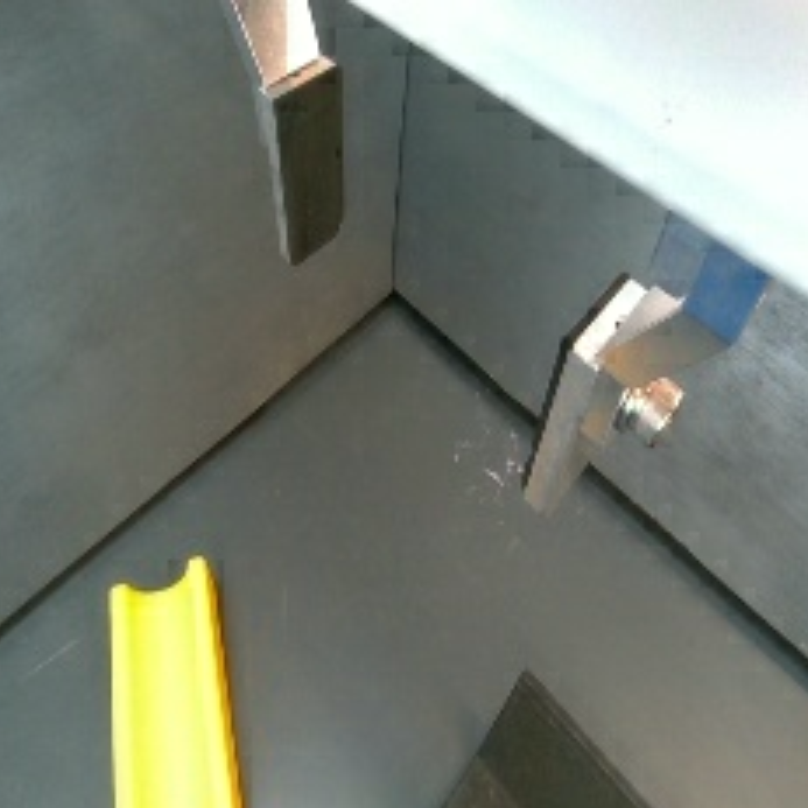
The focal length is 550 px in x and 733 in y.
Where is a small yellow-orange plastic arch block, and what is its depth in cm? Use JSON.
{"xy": [180, 799], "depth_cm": 24.5}
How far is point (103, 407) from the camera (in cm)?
30.9
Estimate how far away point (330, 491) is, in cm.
33.8
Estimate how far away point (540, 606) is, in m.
0.304
